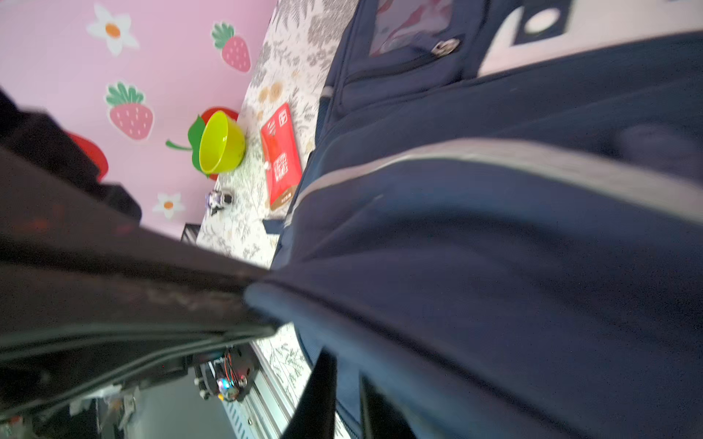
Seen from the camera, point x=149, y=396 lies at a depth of 61 cm.
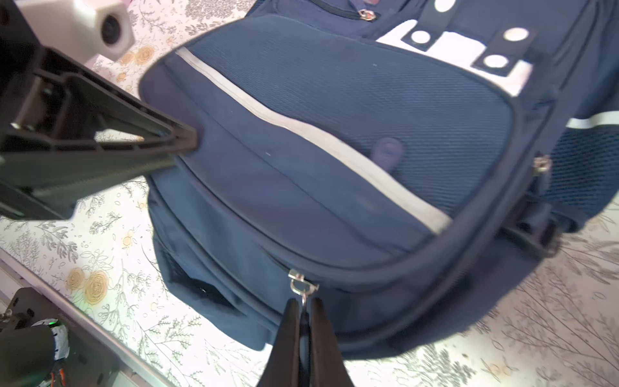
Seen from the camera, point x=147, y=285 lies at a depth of 27 cm.
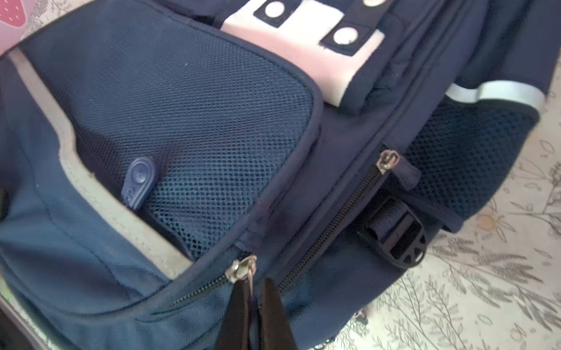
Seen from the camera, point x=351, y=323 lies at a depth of 21 cm.
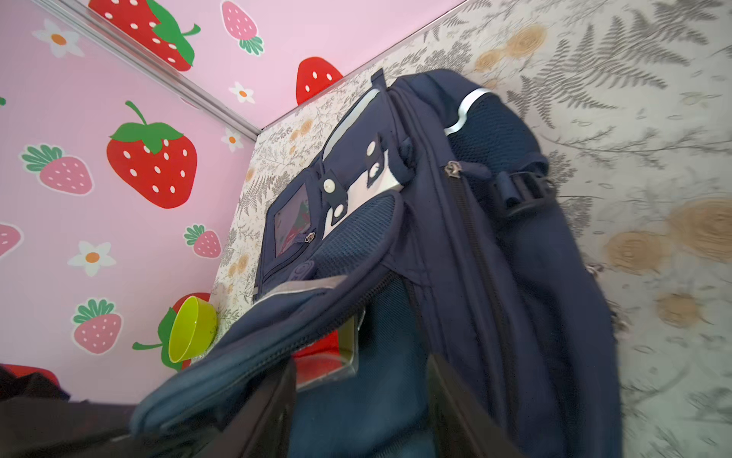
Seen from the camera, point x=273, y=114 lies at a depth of 70 cm.
